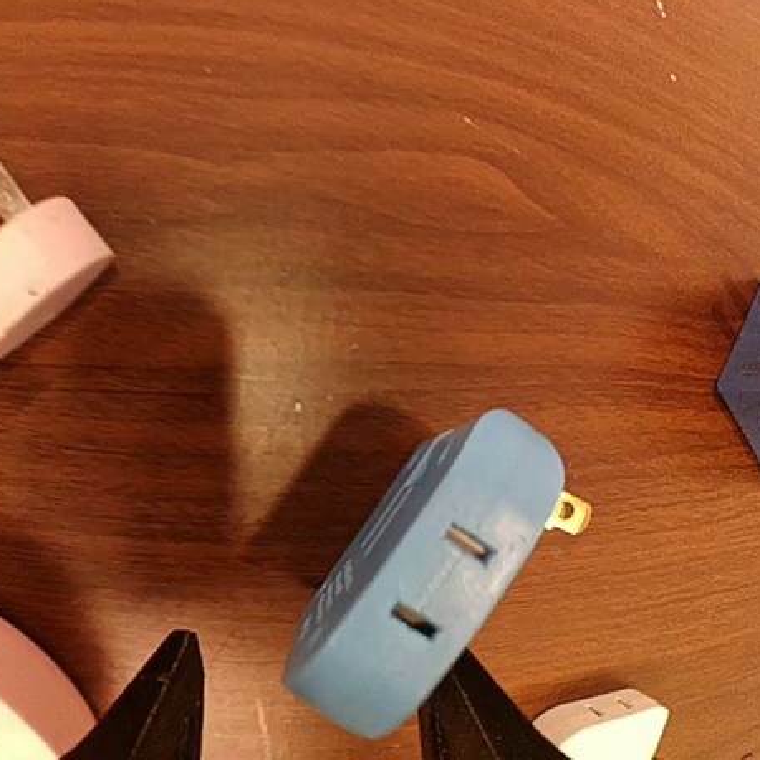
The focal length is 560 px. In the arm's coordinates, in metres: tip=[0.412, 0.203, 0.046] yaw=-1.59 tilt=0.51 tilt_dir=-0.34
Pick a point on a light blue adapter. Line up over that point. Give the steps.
Light blue adapter: at (428, 577)
Going straight down, the gripper lands at: (310, 659)
Error right in the picture ≈ 0.014 m
Error up in the picture ≈ 0.021 m
Picture right, in the arm's axes = (cos(yaw), sin(yaw)) = (cos(-1.59), sin(-1.59)) = (-0.019, -1.000)
Picture up, in the arm's axes = (-sin(yaw), cos(yaw)) = (1.000, -0.019)
Move = error right * picture right + error up * picture up = 0.014 * (-0.019, -1.000) + 0.021 * (1.000, -0.019) = (0.021, -0.014) m
Target = tip + move = (0.412, 0.203) + (0.021, -0.014) = (0.433, 0.189) m
Distance to move = sqrt(0.021^2 + (-0.014)^2) = 0.025 m
Already lined up (within 0.02 m)? 0.025 >= 0.02, so no
